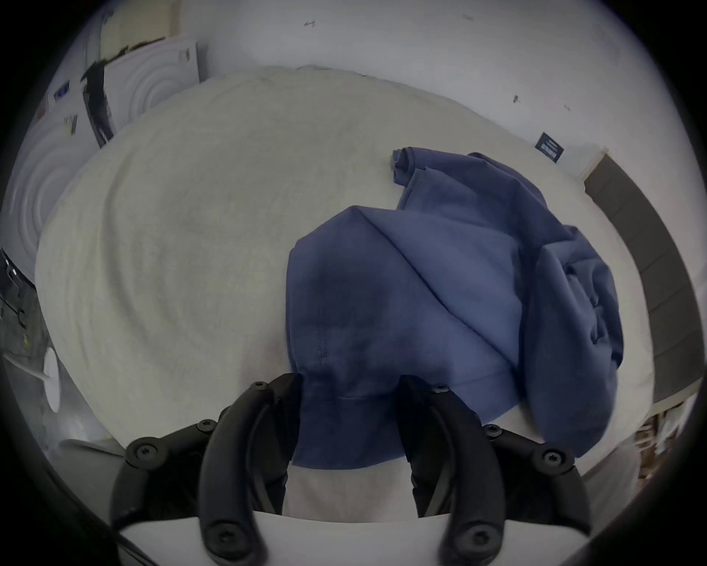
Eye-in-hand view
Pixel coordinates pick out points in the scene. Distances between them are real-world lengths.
Pixel (x=457, y=133) lies at a distance from pixel (x=357, y=401) of about 448 millimetres.
The distance between the lens and pixel (x=306, y=239) is 131 millimetres.
Pixel (x=352, y=184) sits 167 millimetres from the camera.
The camera sees pixel (x=478, y=404) at a depth of 133 millimetres.
